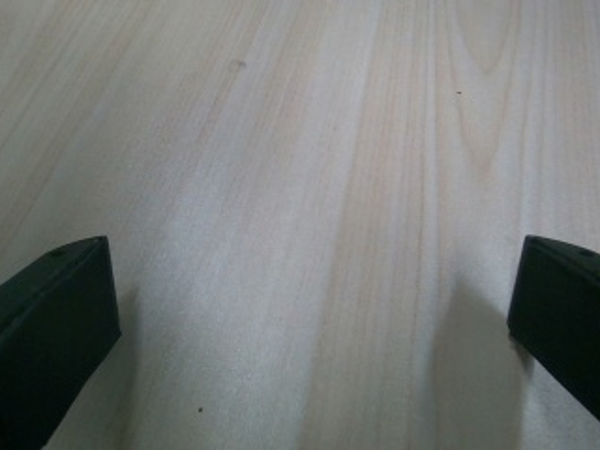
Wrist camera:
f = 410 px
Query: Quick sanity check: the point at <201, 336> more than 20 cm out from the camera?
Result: No.
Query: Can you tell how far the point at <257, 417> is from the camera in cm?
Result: Roughly 8.7 cm.
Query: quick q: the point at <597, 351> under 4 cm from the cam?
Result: No.
